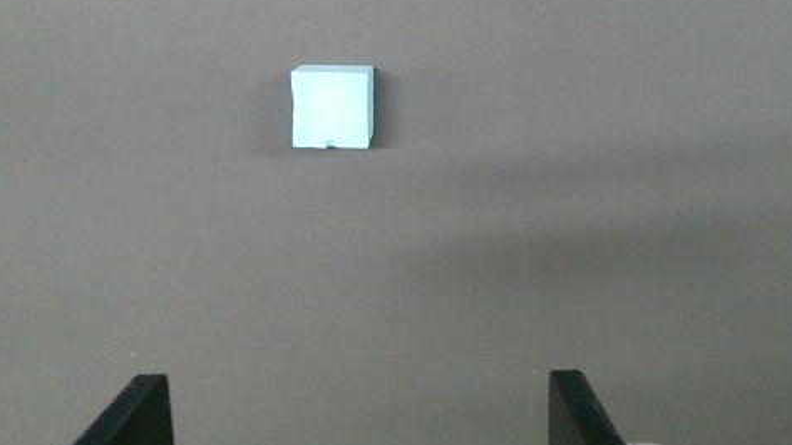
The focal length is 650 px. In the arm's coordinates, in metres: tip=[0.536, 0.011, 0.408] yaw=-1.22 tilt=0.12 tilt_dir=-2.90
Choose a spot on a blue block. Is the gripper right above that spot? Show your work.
Blue block: at (334, 94)
Spot straight below the gripper: (398, 140)
Offset right in the picture ≈ -0.048 m
Offset up in the picture ≈ 0.047 m
Picture right, in the arm's axes = (cos(yaw), sin(yaw)) = (cos(-1.22), sin(-1.22)) = (0.344, -0.939)
Picture up, in the arm's axes = (-sin(yaw), cos(yaw)) = (0.939, 0.344)
Move = offset right × picture right + offset up × picture up = -0.048 × (0.344, -0.939) + 0.047 × (0.939, 0.344) = (0.028, 0.061) m
Goal = tip + move = (0.536, 0.011) + (0.028, 0.061) = (0.564, 0.072) m
Length of the move = √(0.028² + 0.061²) = 0.067 m
Lined up (within 0.02 m)? 0.067 ≥ 0.02, so no
